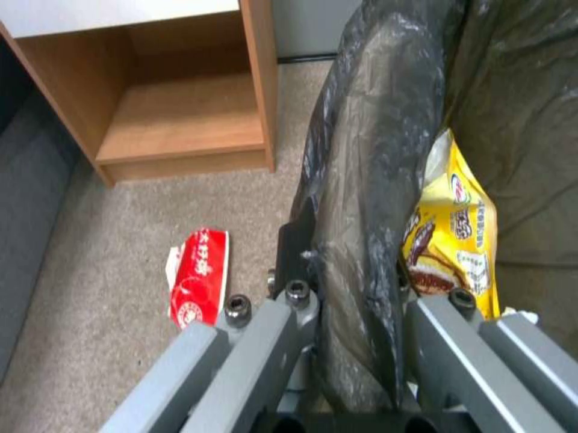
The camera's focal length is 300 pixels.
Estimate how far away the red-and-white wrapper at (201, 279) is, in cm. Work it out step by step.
True size ≈ 8.7 cm
Edges: (175, 276), (226, 283)
Size in pixels = √((226 − 175)² + (283 − 276)²) = 51 px
Distance = focal length × true size ÷ size in pixels = 300 × 8.7 ÷ 51 = 51.2 cm
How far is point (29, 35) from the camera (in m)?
0.479
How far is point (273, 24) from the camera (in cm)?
76.2
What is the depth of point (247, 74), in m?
0.749
